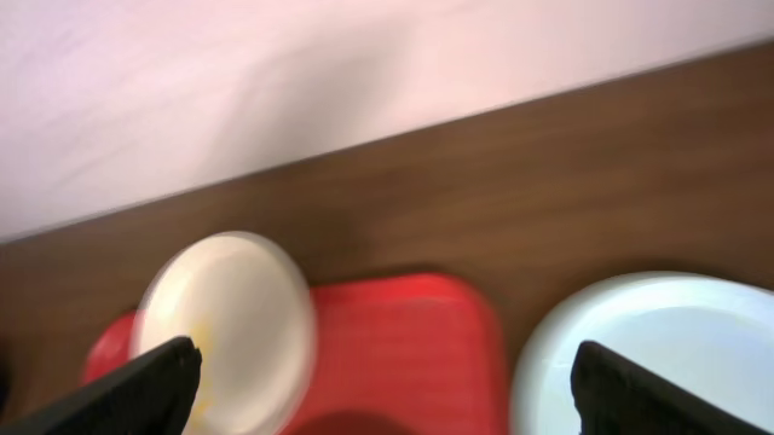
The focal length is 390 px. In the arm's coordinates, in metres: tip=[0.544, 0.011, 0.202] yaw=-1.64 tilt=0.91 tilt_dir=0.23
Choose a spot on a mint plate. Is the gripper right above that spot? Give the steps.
Mint plate: pixel (654, 351)
Spot straight below the gripper: (491, 382)
Offset right in the picture ~ 0.102 m
Offset up in the picture ~ 0.017 m
Picture right, in the arm's axes = (cos(yaw), sin(yaw)) = (cos(-1.64), sin(-1.64)) = (-0.069, -0.998)
Picture up, in the arm's axes = (-sin(yaw), cos(yaw)) = (0.998, -0.069)
Move = offset right * picture right + offset up * picture up = 0.102 * (-0.069, -0.998) + 0.017 * (0.998, -0.069) = (0.010, -0.103) m
Goal = tip + move = (0.544, 0.011) + (0.010, -0.103) = (0.554, -0.092) m
Length of the move = sqrt(0.010**2 + (-0.103)**2) = 0.103 m
Lined up (within 0.02 m)? 0.103 >= 0.02, so no
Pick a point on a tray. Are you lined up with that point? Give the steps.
Tray: pixel (405, 344)
Spot straight below the gripper: (491, 382)
Offset right in the picture ~ -0.062 m
Offset up in the picture ~ 0.028 m
Picture right, in the arm's axes = (cos(yaw), sin(yaw)) = (cos(-1.64), sin(-1.64)) = (-0.069, -0.998)
Picture up, in the arm's axes = (-sin(yaw), cos(yaw)) = (0.998, -0.069)
Move = offset right * picture right + offset up * picture up = -0.062 * (-0.069, -0.998) + 0.028 * (0.998, -0.069) = (0.032, 0.060) m
Goal = tip + move = (0.544, 0.011) + (0.032, 0.060) = (0.576, 0.071) m
Length of the move = sqrt(0.032**2 + 0.060**2) = 0.068 m
Lined up (within 0.02 m)? 0.068 >= 0.02, so no
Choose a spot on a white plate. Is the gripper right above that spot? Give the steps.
White plate: pixel (230, 320)
Spot straight below the gripper: (491, 382)
Offset right in the picture ~ -0.232 m
Offset up in the picture ~ 0.054 m
Picture right, in the arm's axes = (cos(yaw), sin(yaw)) = (cos(-1.64), sin(-1.64)) = (-0.069, -0.998)
Picture up, in the arm's axes = (-sin(yaw), cos(yaw)) = (0.998, -0.069)
Move = offset right * picture right + offset up * picture up = -0.232 * (-0.069, -0.998) + 0.054 * (0.998, -0.069) = (0.070, 0.228) m
Goal = tip + move = (0.544, 0.011) + (0.070, 0.228) = (0.614, 0.239) m
Length of the move = sqrt(0.070**2 + 0.228**2) = 0.239 m
Lined up (within 0.02 m)? 0.239 >= 0.02, so no
